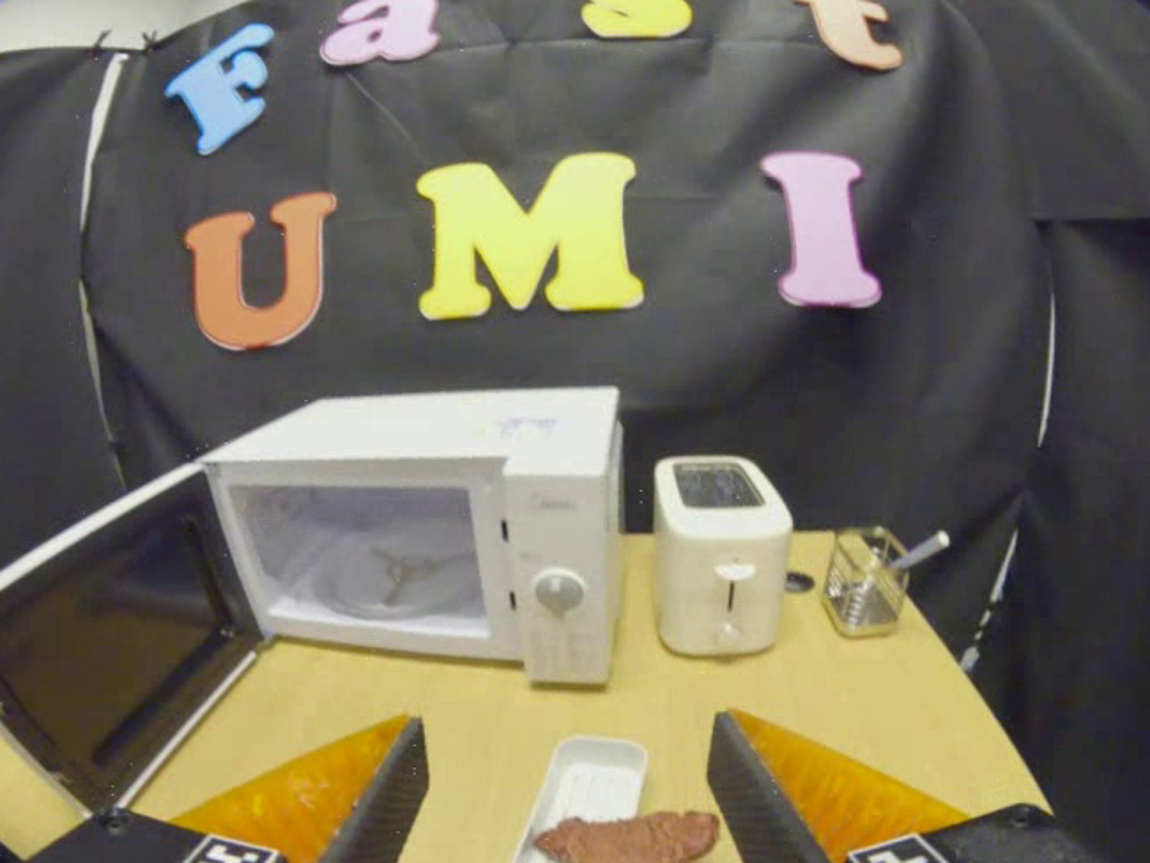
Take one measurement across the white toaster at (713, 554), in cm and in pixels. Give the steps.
True size ≈ 13.2 cm
Opposite edges: (655, 554), (788, 556)
Size in the image = √((788 - 655)² + (556 - 554)²) = 133 px
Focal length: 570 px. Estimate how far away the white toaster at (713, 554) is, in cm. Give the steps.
Distance = focal length · true size / size in the image = 570 · 13.2 / 133 = 56.6 cm
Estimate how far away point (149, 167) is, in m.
0.723
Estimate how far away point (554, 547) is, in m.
0.455
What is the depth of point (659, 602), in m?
0.611
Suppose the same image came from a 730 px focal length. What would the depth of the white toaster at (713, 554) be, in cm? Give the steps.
Distance = focal length · true size / size in the image = 730 · 13.2 / 133 = 72.5 cm
